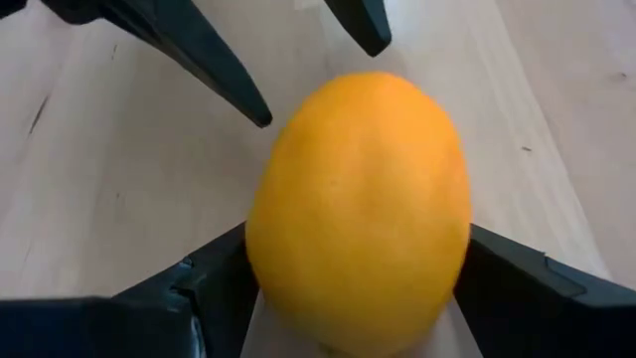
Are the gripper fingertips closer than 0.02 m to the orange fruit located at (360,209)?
No
